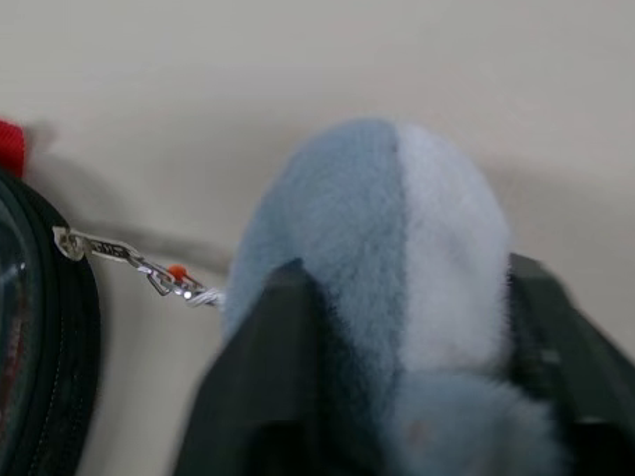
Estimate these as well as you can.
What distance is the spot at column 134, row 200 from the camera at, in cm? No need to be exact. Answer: 16 cm.
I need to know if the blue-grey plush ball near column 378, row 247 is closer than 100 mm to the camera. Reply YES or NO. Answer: YES.
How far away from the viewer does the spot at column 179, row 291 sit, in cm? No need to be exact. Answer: 15 cm.
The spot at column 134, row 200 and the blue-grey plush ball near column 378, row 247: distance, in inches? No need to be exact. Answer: 4 in.
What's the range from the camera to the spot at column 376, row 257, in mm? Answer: 75 mm.
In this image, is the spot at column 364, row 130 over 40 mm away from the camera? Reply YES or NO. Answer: YES.
